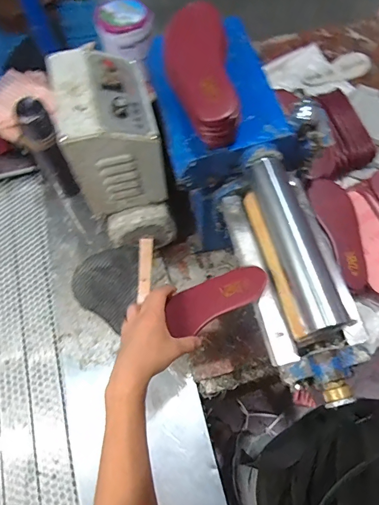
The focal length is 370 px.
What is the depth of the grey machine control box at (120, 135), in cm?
67.1
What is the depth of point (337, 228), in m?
0.717
